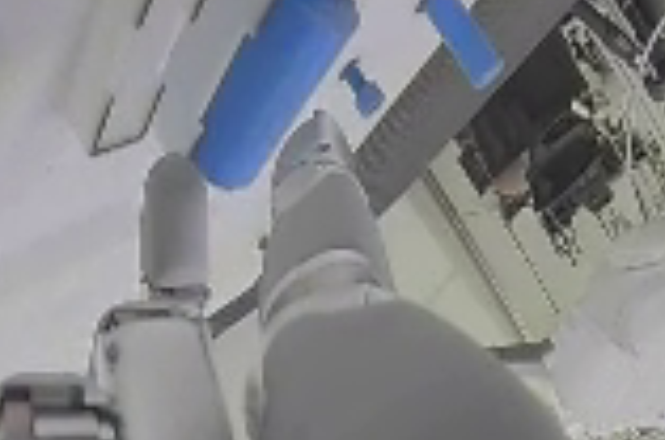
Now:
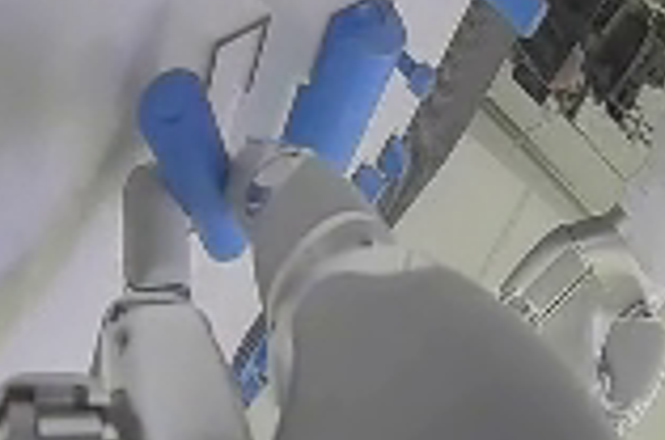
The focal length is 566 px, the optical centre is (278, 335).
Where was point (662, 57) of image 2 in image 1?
[604, 185]
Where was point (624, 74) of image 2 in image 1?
[565, 191]
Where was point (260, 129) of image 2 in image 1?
[201, 64]
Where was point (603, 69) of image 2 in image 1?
[545, 182]
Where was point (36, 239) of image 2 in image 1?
out of view
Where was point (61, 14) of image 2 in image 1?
out of view
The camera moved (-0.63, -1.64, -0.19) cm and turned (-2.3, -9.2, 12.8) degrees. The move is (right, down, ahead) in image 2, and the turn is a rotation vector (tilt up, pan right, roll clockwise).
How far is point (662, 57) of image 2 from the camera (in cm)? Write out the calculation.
Same point in image 1: (604, 185)
Lens distortion: too large to triangulate
Depth by eye ≈ 157.7 cm
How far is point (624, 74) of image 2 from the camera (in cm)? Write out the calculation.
Same point in image 1: (565, 191)
Lens distortion: too large to triangulate
Depth by eye ≈ 163.3 cm
